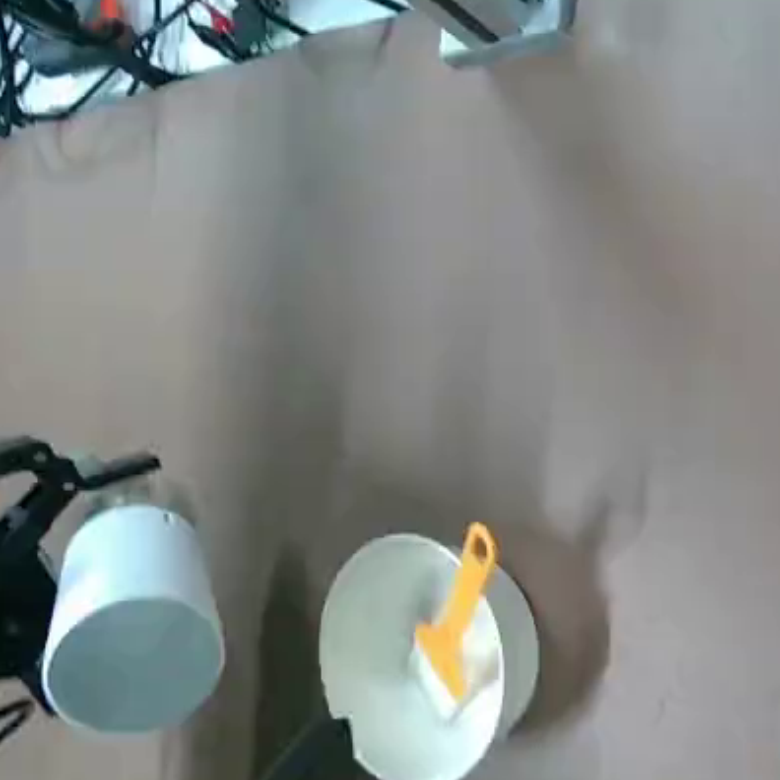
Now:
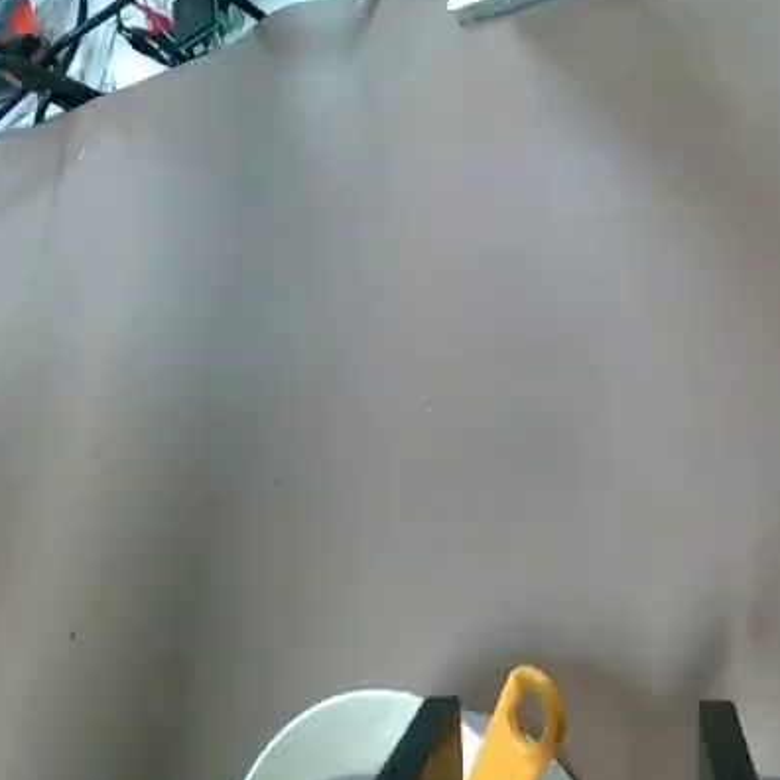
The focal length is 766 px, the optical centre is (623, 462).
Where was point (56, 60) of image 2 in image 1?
[141, 47]
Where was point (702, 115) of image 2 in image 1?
[605, 168]
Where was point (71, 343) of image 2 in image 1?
[177, 287]
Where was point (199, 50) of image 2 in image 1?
[255, 50]
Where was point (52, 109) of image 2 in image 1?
[141, 86]
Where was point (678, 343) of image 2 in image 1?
[583, 329]
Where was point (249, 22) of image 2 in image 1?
[293, 37]
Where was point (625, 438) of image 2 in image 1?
[550, 388]
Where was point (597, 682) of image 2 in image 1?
[531, 537]
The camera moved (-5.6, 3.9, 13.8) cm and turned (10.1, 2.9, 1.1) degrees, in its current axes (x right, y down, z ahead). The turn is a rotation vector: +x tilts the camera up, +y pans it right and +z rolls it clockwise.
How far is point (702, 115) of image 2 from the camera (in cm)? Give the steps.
Match in image 1: (605, 168)
Lens distortion: small
Without the rotation = (605, 168) rotated by (-10.1, -2.9, -1.1) degrees = (564, 315)
Parallax in y = 315 − 115 = 200 px
Pixels from centre = 315 − 462 = -147 px
Depth = (focal length × move down − pixels from centre × move ahead) / parallax = (766 × 3.9 − (-147) × 13.8) / 200 = (2987.4 − (-2028.6)) / 200 = 5016 / 200 = 25.1 cm
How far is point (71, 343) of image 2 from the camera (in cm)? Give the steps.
Match in image 1: (177, 287)
Lens distortion: small
Without the rotation = (177, 287) rotated by (-10.1, -2.9, -1.1) degrees = (133, 431)
Parallax in y = 431 − 343 = 88 px
Pixels from centre = 431 − 462 = -31 px
Depth = (focal length × move down − pixels from centre × move ahead) / parallax = (766 × 3.9 − (-31) × 13.8) / 88 = (2987.4 − (-427.8)) / 88 = 3415.2 / 88 = 38.8 cm
